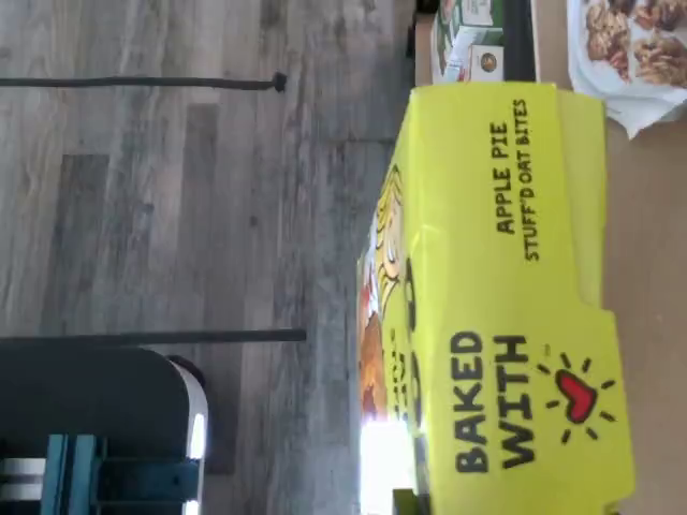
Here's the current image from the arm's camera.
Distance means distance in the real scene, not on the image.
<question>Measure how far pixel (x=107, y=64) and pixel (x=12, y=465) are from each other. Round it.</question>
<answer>0.79 m</answer>
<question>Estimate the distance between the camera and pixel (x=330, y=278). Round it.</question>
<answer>1.07 m</answer>
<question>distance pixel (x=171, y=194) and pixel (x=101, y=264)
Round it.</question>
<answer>0.16 m</answer>
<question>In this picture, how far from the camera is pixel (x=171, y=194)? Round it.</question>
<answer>1.11 m</answer>
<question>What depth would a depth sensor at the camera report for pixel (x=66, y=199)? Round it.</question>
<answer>1.11 m</answer>
